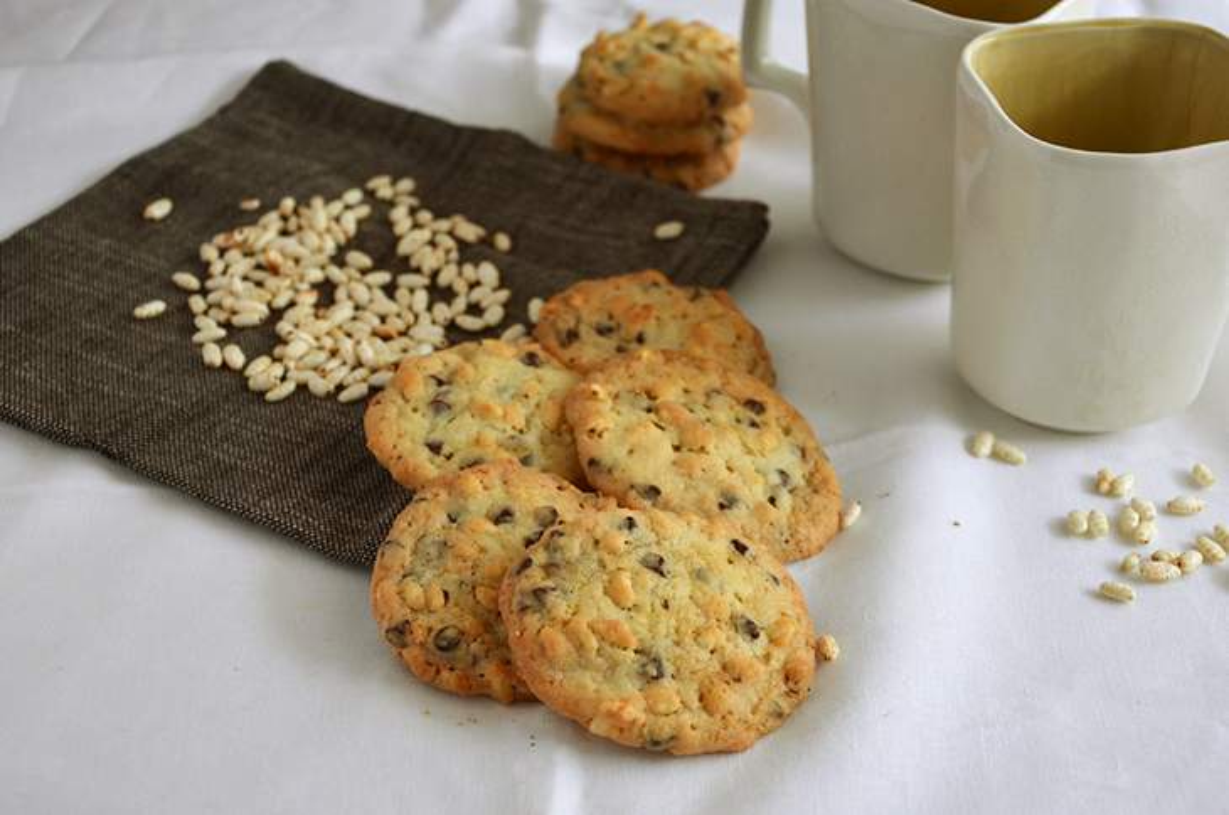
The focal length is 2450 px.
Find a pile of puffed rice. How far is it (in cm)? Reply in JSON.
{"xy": [359, 290], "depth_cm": 68.8}
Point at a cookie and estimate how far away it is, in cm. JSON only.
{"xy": [659, 630], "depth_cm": 55.2}
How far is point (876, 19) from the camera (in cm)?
64.6
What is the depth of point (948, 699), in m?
0.563
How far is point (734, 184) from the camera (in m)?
0.756
